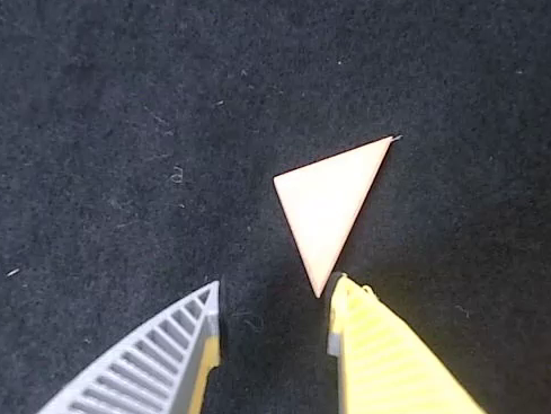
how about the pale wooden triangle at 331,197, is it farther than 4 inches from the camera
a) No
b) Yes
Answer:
b
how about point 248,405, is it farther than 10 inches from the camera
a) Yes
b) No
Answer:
b
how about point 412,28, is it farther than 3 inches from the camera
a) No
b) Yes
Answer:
b
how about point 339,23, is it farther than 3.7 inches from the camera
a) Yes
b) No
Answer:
a
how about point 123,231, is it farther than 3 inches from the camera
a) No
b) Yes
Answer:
b
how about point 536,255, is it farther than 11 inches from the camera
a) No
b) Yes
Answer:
a
